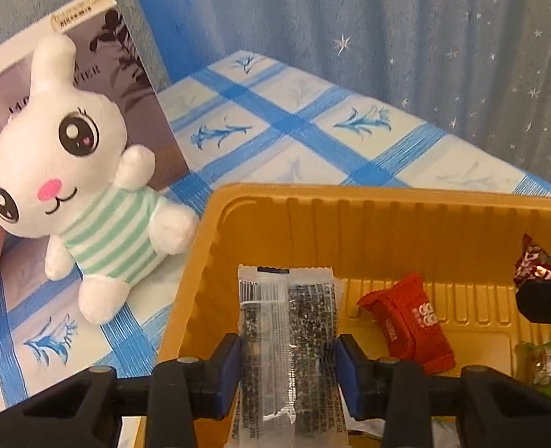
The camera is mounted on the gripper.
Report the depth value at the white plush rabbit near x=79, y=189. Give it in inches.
9.4 in.

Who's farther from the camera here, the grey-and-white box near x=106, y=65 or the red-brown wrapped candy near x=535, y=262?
The grey-and-white box.

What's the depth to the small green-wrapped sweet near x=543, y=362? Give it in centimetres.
19.4 cm.

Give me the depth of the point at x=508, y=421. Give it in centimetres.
6.1 cm.

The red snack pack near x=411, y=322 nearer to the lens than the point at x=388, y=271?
Yes.

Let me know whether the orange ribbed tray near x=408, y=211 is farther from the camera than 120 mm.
Yes.

